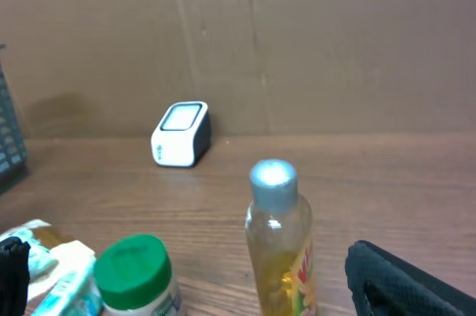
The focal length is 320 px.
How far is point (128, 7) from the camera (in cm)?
66.5
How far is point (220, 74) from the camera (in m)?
0.65
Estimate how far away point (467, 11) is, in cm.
45.2
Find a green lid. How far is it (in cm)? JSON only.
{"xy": [132, 267], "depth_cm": 27.0}
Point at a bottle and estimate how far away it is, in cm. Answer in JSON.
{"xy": [280, 234], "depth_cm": 21.3}
